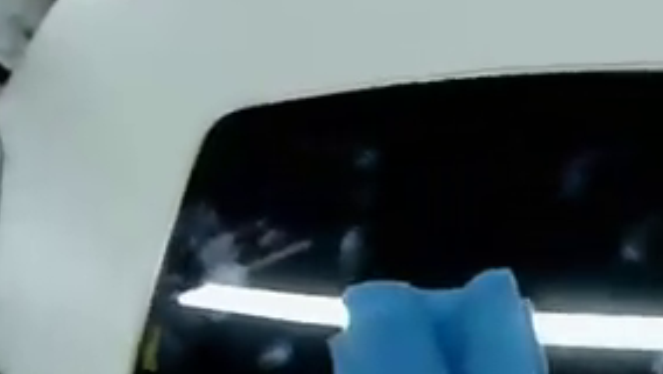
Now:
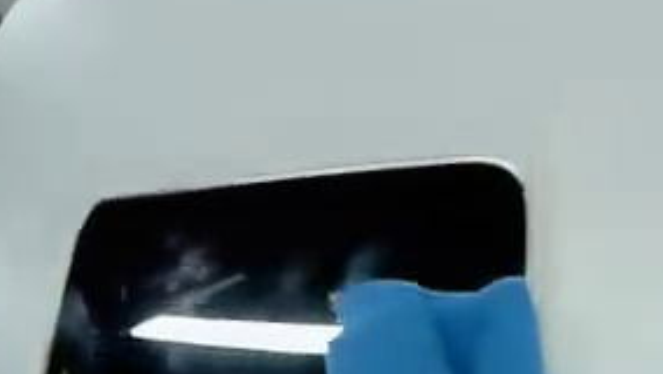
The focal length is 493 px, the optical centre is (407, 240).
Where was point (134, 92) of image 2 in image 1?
[251, 20]
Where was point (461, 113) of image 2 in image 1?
[640, 36]
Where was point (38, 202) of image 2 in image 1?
[132, 132]
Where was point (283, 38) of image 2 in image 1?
out of view
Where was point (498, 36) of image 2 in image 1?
out of view
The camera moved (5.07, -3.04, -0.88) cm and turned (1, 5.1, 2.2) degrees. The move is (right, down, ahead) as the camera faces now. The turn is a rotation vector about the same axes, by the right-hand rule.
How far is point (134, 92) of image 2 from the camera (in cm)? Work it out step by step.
In image 1: (251, 20)
Lens distortion: too large to triangulate
Depth by eye ≈ 26.8 cm
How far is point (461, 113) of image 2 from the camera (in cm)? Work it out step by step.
In image 1: (640, 36)
Lens distortion: too large to triangulate
Depth by eye ≈ 17.7 cm
